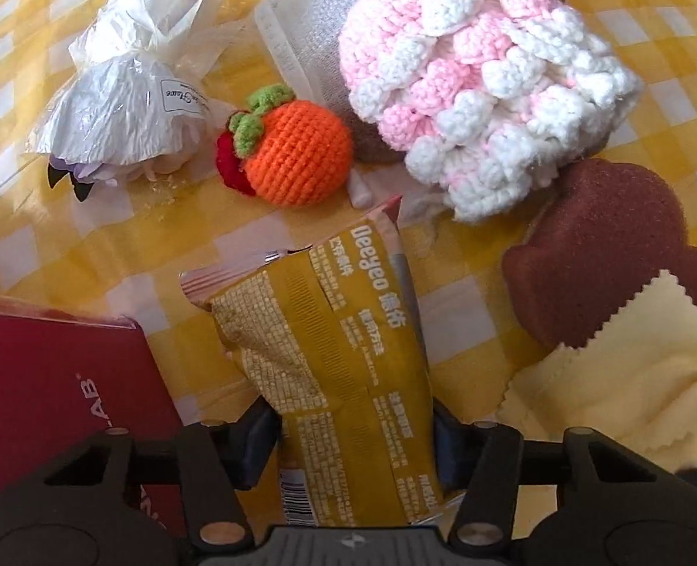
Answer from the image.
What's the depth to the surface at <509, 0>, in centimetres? 10.7 centimetres.
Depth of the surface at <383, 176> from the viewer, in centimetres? 18.0 centimetres.
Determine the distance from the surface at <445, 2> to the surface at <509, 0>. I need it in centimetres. 2.0 centimetres.
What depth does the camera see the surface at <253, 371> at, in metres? 0.122 metres.
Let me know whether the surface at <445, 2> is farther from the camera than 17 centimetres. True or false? False.
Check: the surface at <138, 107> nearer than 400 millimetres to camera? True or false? True.
